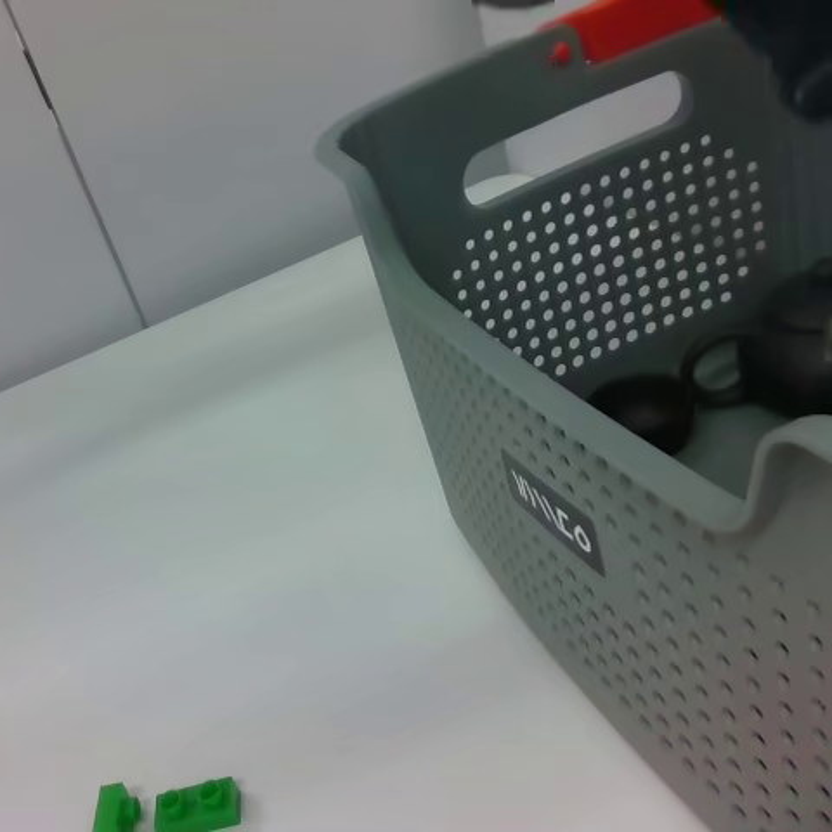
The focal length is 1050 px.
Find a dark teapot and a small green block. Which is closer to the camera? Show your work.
Dark teapot: pixel (784, 356), depth ≈ 47.4 cm
Small green block: pixel (205, 806), depth ≈ 39.6 cm
Depths: 39.6 < 47.4
Closer to the camera: small green block
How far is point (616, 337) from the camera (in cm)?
52.4
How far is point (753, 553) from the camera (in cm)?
23.0
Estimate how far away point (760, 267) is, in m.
0.525
